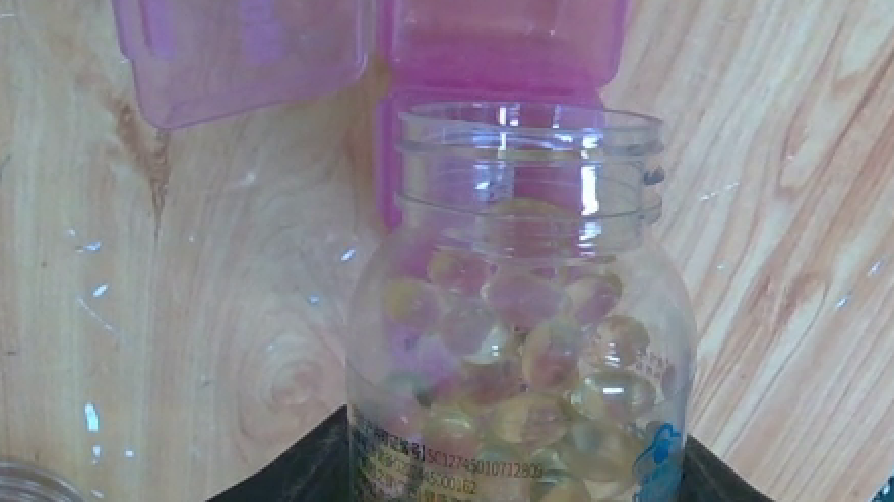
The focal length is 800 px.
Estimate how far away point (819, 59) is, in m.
0.15
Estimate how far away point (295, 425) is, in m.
0.20
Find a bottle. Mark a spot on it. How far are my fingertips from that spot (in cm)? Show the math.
Where the fingertips would meet: pixel (514, 429), depth ≈ 14.9 cm
Bottle: pixel (521, 328), depth ≈ 10.2 cm
Forward = object depth - fingertip depth = 10.2 - 14.9 = -4.7 cm
Right of the fingertips ≈ 0.1 cm
Down from the fingertips ≈ -1.9 cm
Total distance = sqrt(forward^2 + right^2 + down^2) = sqrt((-4.7)^2 + 0.1^2 + (-1.9)^2) = 5.1 cm
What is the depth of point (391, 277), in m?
0.11
